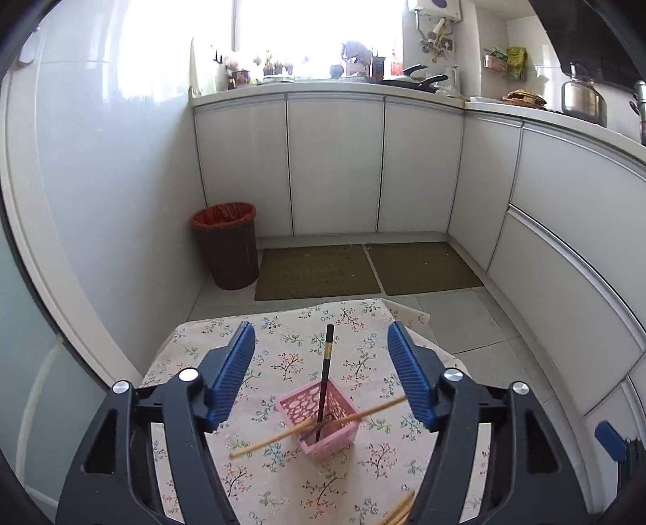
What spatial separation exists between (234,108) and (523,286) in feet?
4.241

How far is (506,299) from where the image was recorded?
78.9cm

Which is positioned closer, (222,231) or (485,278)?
(222,231)

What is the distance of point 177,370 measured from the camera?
377 millimetres

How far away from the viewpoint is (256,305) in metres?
0.907

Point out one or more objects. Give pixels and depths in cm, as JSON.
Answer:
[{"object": "black chopstick", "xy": [324, 388], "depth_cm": 27.3}, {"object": "pink holder", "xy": [323, 424], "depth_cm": 24.8}]

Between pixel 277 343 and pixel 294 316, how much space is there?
0.221 ft

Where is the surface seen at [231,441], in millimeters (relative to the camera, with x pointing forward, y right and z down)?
(278, -134, 259)

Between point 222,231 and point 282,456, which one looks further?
point 222,231

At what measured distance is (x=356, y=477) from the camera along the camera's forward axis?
238 mm

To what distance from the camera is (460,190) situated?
1042 mm

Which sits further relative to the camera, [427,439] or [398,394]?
[398,394]

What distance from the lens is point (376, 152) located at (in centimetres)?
97.2

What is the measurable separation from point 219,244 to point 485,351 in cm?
100.8

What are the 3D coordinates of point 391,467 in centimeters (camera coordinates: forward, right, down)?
(24.6, 9.3, 27.6)

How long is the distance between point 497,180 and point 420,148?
0.372 metres

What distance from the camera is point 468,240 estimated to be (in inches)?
40.65

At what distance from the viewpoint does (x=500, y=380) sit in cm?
57.4
